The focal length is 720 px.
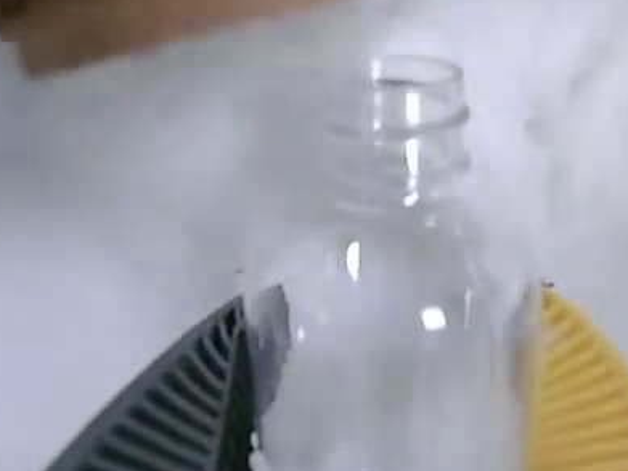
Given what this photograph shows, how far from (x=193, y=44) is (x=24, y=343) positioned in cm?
7.4

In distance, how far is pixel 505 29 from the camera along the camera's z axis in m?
0.118

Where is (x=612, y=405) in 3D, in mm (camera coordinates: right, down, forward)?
(40, 23, 96)

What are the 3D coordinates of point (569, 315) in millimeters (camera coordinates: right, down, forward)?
(41, 13, 114)

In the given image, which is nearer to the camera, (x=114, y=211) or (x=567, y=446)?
(x=567, y=446)

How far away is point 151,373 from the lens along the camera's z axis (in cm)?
10.5

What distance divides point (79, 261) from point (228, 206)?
0.032 meters

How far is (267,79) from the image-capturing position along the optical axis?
0.125 metres

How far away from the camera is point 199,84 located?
12.7cm

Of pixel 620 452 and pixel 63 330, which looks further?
pixel 63 330

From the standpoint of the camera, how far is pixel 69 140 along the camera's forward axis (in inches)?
5.26

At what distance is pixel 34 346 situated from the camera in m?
0.156

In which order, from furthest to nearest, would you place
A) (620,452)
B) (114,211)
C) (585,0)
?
(114,211) → (585,0) → (620,452)

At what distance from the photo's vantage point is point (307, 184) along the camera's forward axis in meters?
0.128

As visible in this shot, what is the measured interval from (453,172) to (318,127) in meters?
0.025

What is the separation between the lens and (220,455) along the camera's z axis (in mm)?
95

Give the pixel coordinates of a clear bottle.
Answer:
(402, 277)

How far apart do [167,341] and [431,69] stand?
0.256 ft
